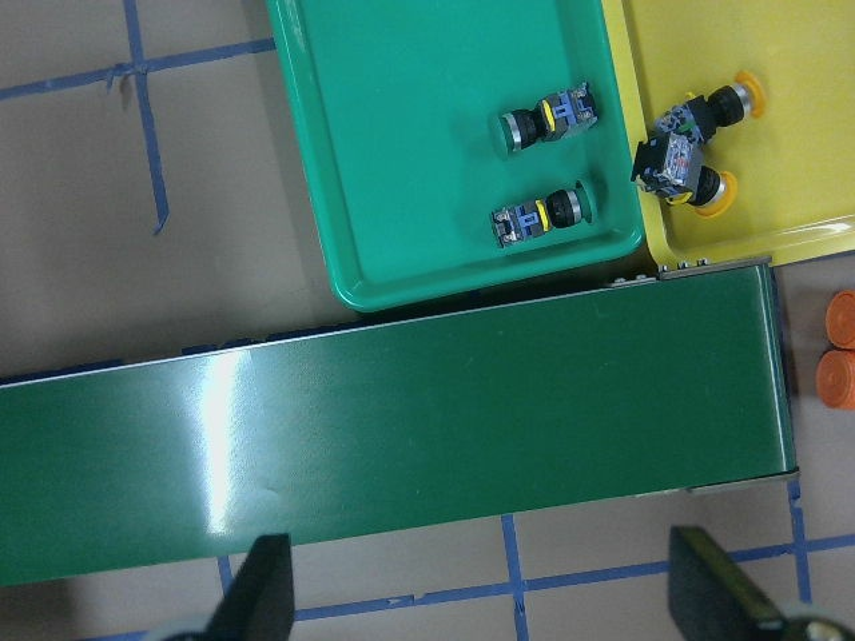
(1) How far must the arm move sideways so the gripper is aligned with the orange cylinder at (x=830, y=387)? Roughly is fine.
Solution: 30cm right.
(2) Forward gap along the gripper's pointing direction between gripper tips and the orange cylinder at (x=830, y=387)? Roughly is fine.
Solution: ~33cm.
